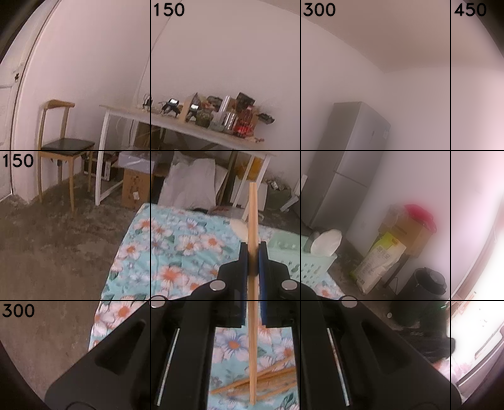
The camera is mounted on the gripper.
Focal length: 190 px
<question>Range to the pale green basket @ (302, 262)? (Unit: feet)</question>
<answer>about 1.1 feet</answer>
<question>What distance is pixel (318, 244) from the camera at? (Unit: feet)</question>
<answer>about 1.1 feet</answer>
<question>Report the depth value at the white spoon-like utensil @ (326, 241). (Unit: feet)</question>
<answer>about 1.1 feet</answer>
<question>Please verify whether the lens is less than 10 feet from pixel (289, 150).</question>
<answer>yes</answer>
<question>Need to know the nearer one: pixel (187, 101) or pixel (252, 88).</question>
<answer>pixel (187, 101)</answer>
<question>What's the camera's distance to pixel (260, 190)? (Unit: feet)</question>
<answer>about 6.7 feet</answer>
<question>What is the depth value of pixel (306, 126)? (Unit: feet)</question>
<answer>about 7.6 feet</answer>
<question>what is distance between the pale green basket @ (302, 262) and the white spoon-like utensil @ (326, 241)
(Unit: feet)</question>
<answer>about 0.2 feet</answer>
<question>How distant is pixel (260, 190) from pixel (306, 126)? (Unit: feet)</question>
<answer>about 3.6 feet</answer>
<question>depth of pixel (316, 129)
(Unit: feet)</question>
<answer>about 7.8 feet</answer>
